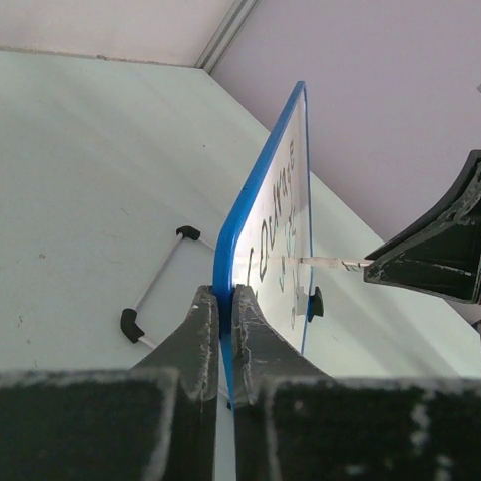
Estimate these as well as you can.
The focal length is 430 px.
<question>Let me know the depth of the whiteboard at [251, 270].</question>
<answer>approx. 6.9 inches</answer>
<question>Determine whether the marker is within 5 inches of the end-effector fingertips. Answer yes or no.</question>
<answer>no</answer>
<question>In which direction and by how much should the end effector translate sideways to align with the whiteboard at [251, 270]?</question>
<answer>right: 0.3 inches</answer>
